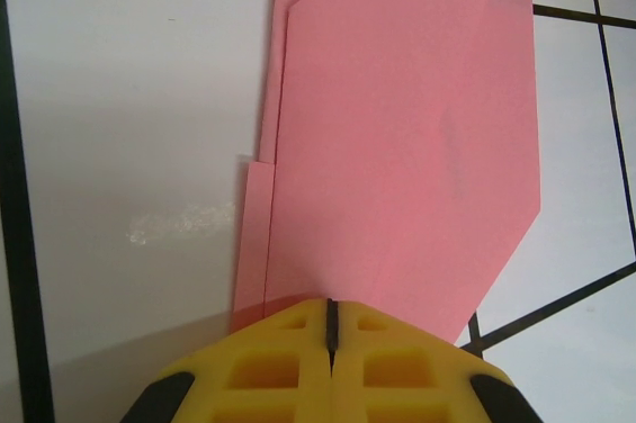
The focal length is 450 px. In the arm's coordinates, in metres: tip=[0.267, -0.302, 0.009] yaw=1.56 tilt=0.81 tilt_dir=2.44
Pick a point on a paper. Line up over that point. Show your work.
Paper: at (406, 115)
Spot straight below the gripper: (320, 320)
Error right in the picture ≈ 0.022 m
Error up in the picture ≈ 0.048 m
Picture right, in the arm's axes = (cos(yaw), sin(yaw)) = (cos(1.56), sin(1.56)) = (0.011, 1.000)
Picture up, in the arm's axes = (-sin(yaw), cos(yaw)) = (-1.000, 0.011)
Move = error right × picture right + error up × picture up = 0.022 × (0.011, 1.000) + 0.048 × (-1.000, 0.011) = (-0.048, 0.023) m
Goal = tip + move = (0.267, -0.302) + (-0.048, 0.023) = (0.219, -0.279) m
Distance to move = √((-0.048)² + 0.023²) = 0.053 m
Lined up already (within 0.02 m)? 0.053 ≥ 0.02, so no
